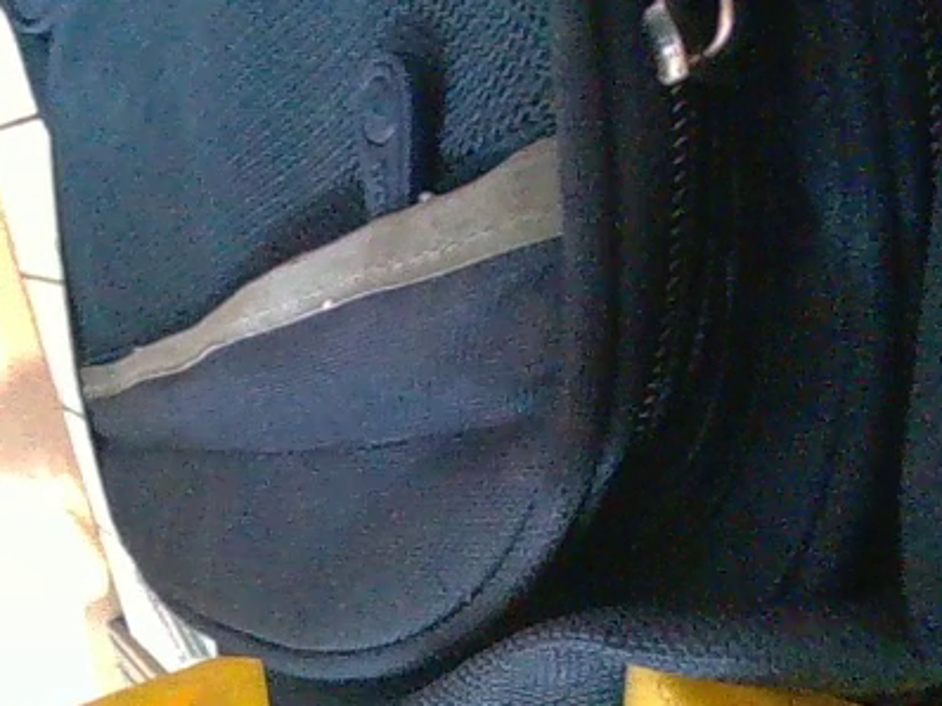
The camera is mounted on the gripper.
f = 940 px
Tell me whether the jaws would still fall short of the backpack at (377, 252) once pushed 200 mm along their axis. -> No
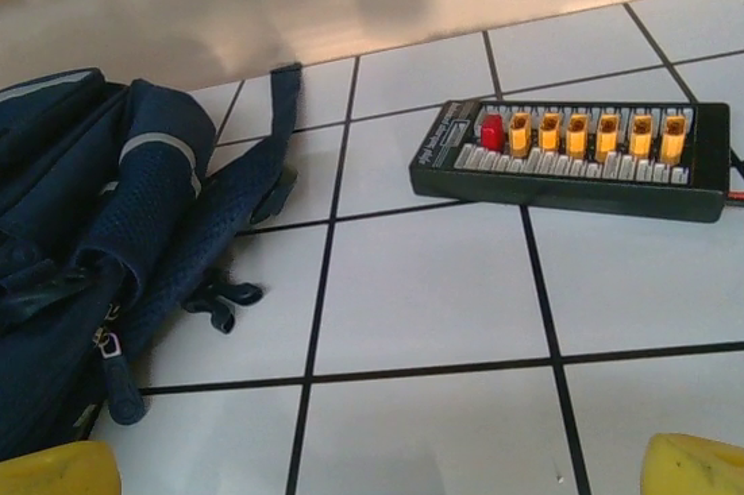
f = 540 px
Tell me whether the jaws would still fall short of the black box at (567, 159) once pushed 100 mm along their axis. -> Yes
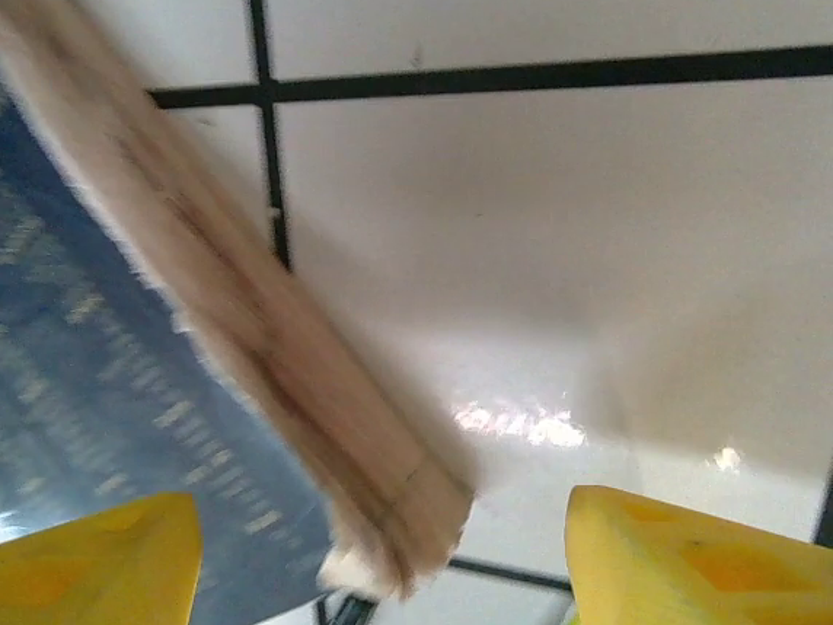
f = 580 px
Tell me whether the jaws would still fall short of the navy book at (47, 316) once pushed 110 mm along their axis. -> No
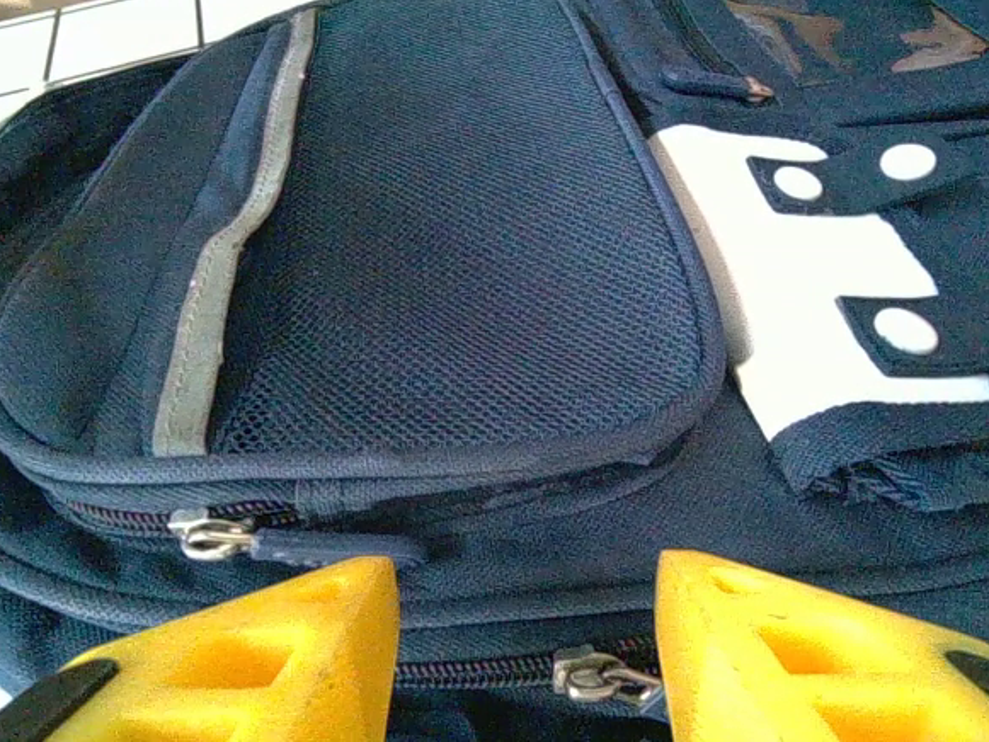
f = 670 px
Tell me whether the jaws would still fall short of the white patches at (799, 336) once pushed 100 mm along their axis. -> No
